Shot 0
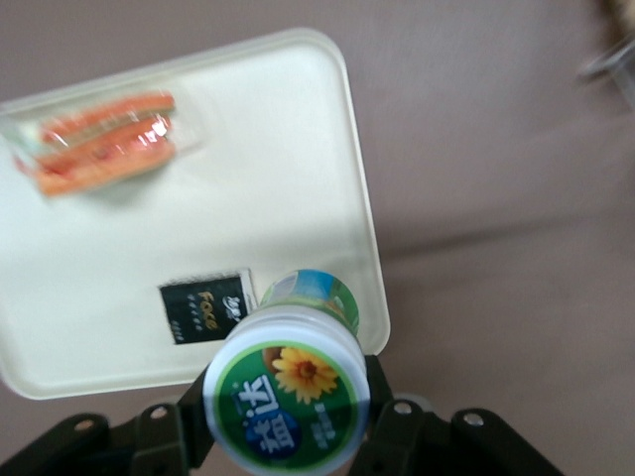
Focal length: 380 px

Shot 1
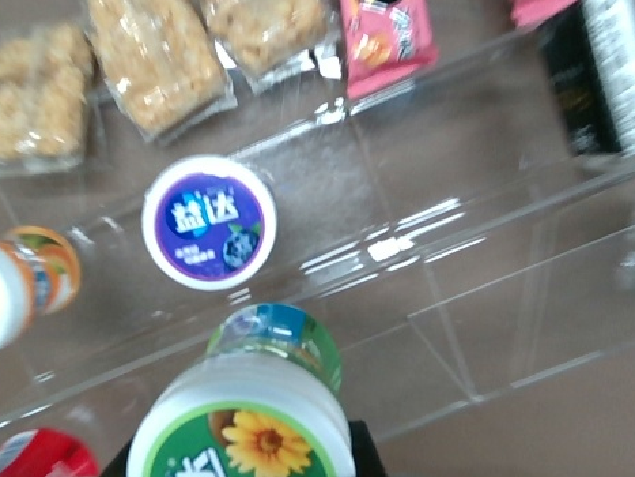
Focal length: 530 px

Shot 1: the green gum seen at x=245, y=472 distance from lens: 11.9 centimetres
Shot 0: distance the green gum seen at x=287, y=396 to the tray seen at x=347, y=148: 22.1 centimetres
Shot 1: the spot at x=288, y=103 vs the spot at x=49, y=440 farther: the spot at x=288, y=103
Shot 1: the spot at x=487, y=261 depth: 38.9 centimetres
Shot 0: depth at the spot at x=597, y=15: 26.5 centimetres
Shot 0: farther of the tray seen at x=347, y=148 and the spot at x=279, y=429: the tray seen at x=347, y=148
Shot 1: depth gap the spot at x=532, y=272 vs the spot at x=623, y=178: 14.8 centimetres
